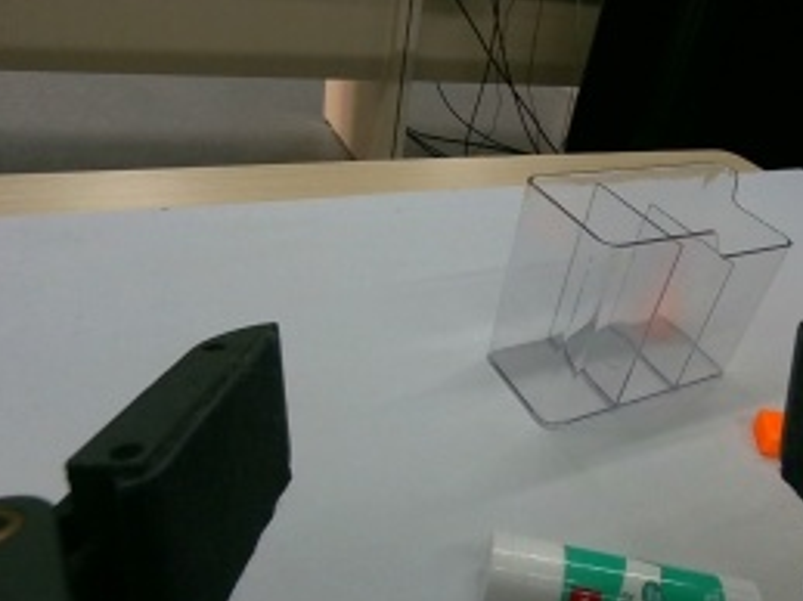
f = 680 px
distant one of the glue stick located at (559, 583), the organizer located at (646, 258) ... the organizer
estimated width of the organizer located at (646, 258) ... 13 cm
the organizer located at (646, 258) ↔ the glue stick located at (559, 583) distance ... 13 cm
